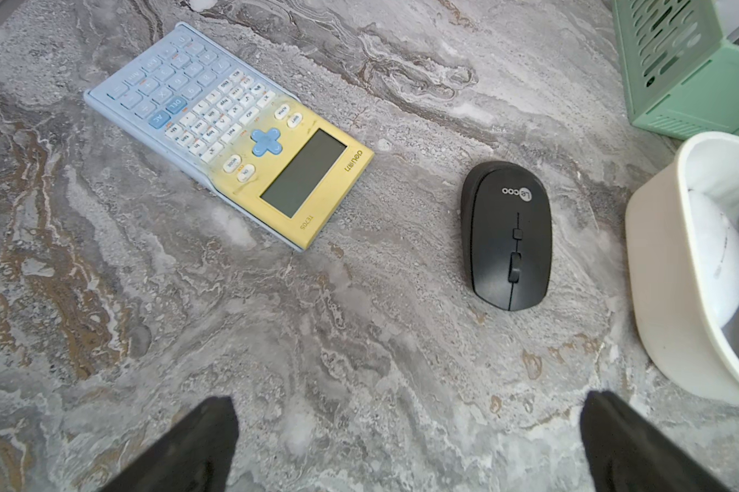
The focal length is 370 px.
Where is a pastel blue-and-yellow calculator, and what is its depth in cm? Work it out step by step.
Position in the image: (189, 99)
Edge pixels: (133, 59), (339, 203)
Size in the image = sqrt((339 - 133)**2 + (203 - 59)**2) = 251 px
Actual size ~ 15.9 cm
Depth = focal length * actual size / size in the image = 370 * 15.9 / 251 = 23.4 cm
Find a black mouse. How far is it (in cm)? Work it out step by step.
Position in the image: (507, 225)
Edge pixels: (503, 161), (510, 310)
Size in the image = sqrt((510 - 503)**2 + (310 - 161)**2) = 149 px
Actual size ~ 9.0 cm
Depth = focal length * actual size / size in the image = 370 * 9.0 / 149 = 22.3 cm
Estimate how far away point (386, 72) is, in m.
0.30
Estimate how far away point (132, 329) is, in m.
0.19
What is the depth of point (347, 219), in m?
0.24
